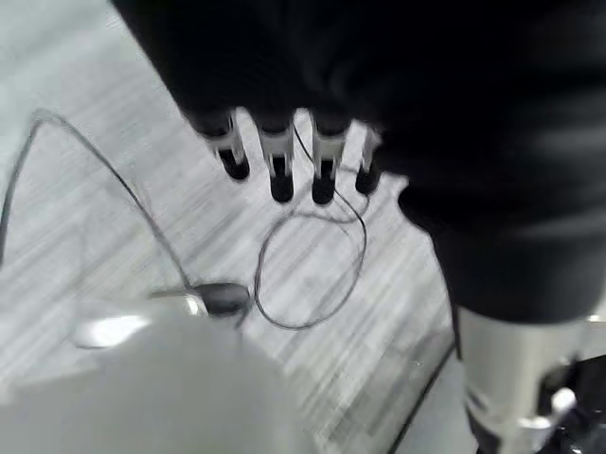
In this picture, how far from the camera is point (397, 235)?
Roughly 67.6 cm
From the viewpoint of this shot, is point (344, 264) under 100 cm away? Reply YES or NO.
YES
What's the extra depth of point (366, 171) beyond point (187, 85)?
Roughly 11.2 cm
what depth is point (193, 212) at
Roughly 56.2 cm
i need the depth for point (524, 350)
Roughly 6.9 cm
Let me know the depth of point (327, 271).
Roughly 61.4 cm
